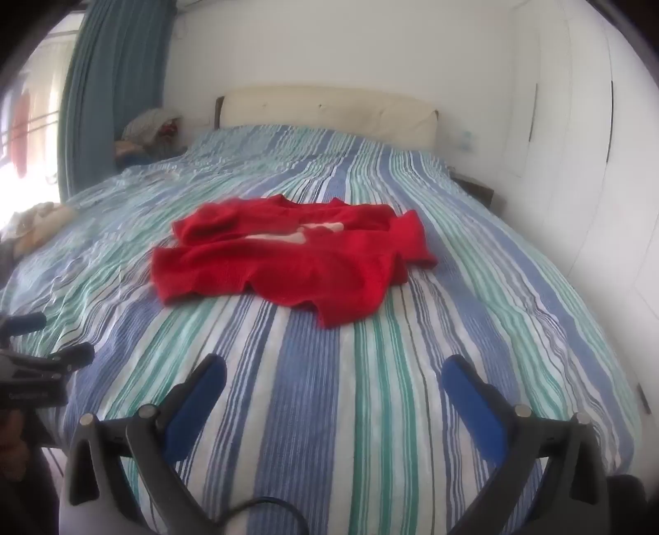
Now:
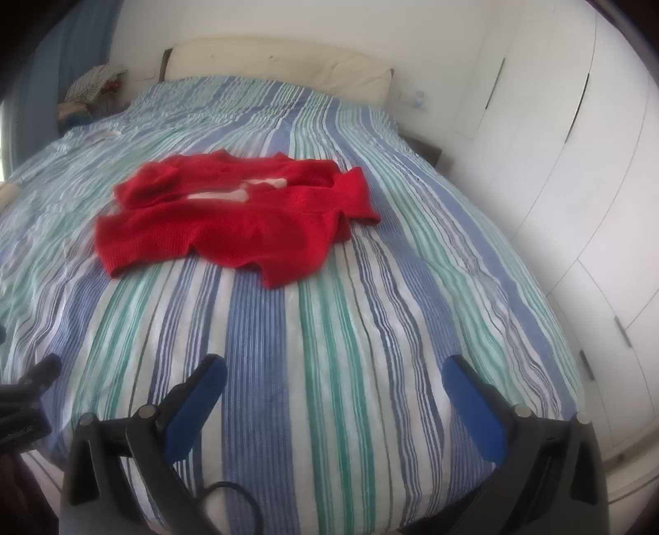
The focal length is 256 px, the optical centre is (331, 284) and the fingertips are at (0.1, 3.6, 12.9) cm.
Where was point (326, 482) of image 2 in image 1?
[363, 525]
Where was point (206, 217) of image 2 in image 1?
[263, 257]
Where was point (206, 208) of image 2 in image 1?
[264, 248]
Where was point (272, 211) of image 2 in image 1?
[329, 254]
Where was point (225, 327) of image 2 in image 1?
[276, 362]
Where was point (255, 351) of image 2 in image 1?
[304, 388]
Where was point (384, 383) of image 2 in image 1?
[437, 427]
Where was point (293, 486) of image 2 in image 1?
[326, 525]
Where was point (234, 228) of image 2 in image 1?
[291, 268]
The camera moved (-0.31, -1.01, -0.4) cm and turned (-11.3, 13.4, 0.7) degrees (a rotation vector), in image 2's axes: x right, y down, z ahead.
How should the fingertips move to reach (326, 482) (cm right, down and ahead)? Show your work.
Match in image 1: (363, 525)
Lens distortion: too large to triangulate
Depth by eye ≈ 14.5 cm
Right of the camera ≈ -0.3 cm
Down from the camera ≈ 14.5 cm
Offset = (right, down, depth) - fingertips = (-0.3, 14.5, 14.5) - (0.1, 3.6, 12.9) = (-0.4, 10.9, 1.6) cm
Between the fingers? no
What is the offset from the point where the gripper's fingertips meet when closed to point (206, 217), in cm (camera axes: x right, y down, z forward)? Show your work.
Match in image 1: (263, 257)
Lens distortion: too large to triangulate
Depth by eye ≈ 27.5 cm
Right of the camera ≈ -15.1 cm
Down from the camera ≈ -8.0 cm
Offset = (right, down, depth) - fingertips = (-15.1, -8.0, 27.5) - (0.1, 3.6, 12.9) = (-15.2, -11.6, 14.6) cm
Between the fingers? no
